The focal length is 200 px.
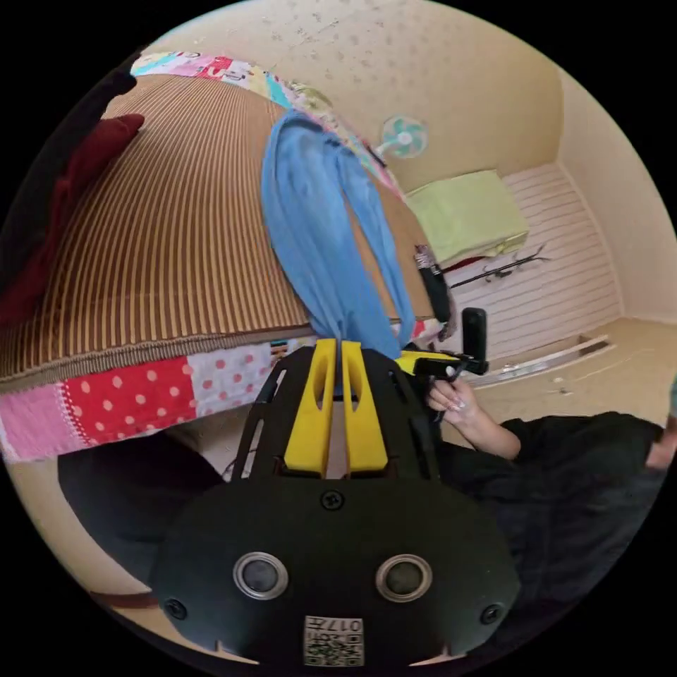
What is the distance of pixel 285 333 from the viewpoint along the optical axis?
0.26m

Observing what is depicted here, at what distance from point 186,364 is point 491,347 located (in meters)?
2.68

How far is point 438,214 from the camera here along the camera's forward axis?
164.7cm

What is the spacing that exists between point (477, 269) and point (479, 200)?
0.79 m

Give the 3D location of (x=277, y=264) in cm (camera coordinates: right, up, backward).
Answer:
(-9.2, 11.5, -25.6)

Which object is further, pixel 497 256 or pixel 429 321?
pixel 497 256

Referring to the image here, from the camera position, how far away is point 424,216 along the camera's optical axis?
1726mm

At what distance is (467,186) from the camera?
140.8 cm

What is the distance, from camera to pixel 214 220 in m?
0.19

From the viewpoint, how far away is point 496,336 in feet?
6.35

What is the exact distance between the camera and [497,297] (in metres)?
1.84

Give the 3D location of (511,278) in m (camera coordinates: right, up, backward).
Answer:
(1.921, 0.757, -1.684)

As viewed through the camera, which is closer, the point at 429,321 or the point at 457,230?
the point at 429,321

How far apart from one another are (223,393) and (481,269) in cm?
256.6

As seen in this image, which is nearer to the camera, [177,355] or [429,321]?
[177,355]

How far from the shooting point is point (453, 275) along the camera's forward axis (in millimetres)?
2064

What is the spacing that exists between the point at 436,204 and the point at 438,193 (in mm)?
139
